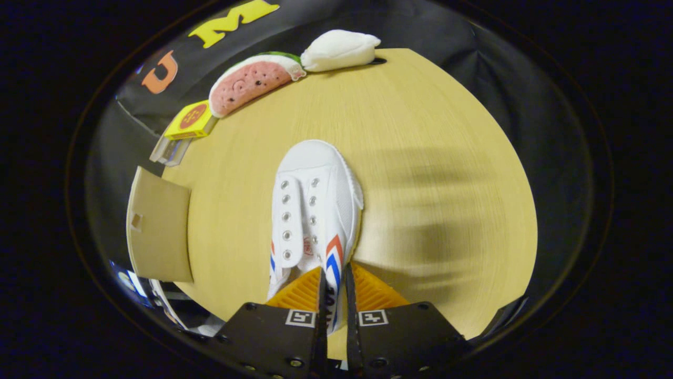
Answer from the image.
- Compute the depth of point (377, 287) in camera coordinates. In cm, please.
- 9.9 cm
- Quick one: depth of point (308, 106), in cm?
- 27.3 cm
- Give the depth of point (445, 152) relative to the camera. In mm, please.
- 170 mm
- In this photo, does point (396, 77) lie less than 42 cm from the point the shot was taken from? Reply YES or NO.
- YES
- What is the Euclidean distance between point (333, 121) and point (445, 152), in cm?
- 16.8 cm
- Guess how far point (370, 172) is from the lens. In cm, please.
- 18.8 cm
